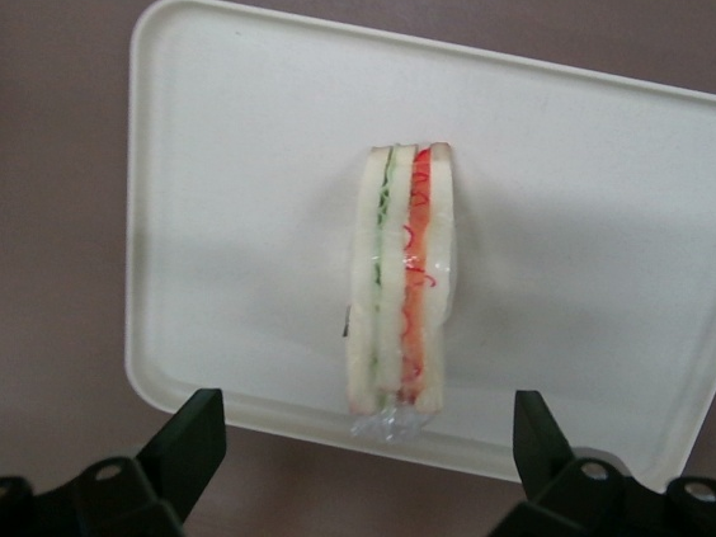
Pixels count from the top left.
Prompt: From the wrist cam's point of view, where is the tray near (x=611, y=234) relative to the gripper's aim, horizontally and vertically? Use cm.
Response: 13.3cm right and 3.3cm up should do it.

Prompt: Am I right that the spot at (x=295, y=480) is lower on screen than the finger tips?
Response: Yes.

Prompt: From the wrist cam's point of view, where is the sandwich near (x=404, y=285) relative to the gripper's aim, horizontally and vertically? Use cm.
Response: 1.0cm right and 2.2cm up should do it.

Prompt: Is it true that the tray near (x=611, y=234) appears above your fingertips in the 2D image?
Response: Yes.

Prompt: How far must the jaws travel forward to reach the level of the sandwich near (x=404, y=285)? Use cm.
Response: 6.1cm from the fingertips.

